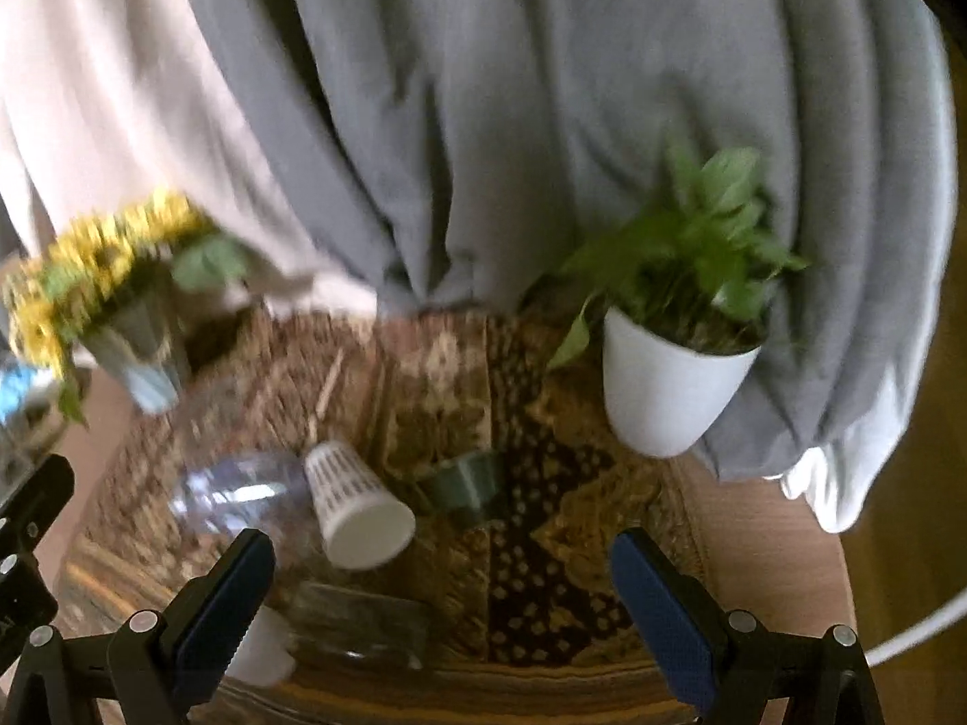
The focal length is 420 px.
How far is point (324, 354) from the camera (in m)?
0.533
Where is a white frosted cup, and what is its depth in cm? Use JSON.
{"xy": [368, 527], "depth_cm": 30.6}
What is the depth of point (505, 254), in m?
0.364
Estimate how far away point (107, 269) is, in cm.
31.8
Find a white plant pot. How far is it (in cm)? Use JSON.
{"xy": [666, 391], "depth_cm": 29.6}
